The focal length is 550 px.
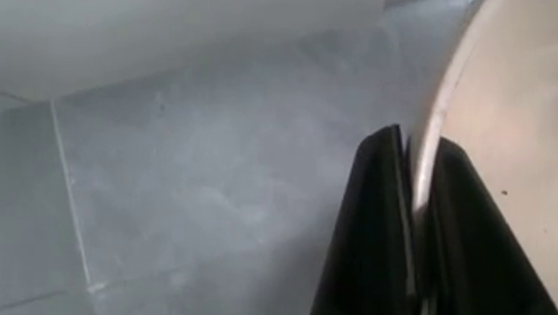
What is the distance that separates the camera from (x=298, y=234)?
67.7cm

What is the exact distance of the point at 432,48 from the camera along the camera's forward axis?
26.51 inches

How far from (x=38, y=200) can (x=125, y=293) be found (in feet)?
0.483

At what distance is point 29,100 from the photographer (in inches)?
24.51

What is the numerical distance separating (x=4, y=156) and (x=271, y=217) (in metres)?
0.289

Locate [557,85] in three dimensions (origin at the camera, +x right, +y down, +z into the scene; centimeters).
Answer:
(8.1, -2.1, 15.0)

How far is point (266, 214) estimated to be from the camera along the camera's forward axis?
684 mm

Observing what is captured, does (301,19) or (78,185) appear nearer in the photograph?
(301,19)

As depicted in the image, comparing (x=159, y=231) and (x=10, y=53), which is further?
(x=159, y=231)

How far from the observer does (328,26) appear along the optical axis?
1.929ft

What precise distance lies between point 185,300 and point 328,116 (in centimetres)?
28.5

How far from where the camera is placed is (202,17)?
500mm

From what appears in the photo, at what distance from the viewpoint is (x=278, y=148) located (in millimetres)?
688

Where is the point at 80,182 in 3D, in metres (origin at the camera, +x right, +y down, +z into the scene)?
(-0.237, 0.030, 0.715)

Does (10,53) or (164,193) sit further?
(164,193)

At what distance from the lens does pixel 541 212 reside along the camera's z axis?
0.153 m

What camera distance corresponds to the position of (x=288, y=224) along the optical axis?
0.679 meters

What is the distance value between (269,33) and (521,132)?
17.39 inches

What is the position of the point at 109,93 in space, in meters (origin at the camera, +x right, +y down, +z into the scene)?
(-0.203, -0.077, 0.720)

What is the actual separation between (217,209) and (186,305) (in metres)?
0.123

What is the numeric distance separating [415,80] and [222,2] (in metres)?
0.289
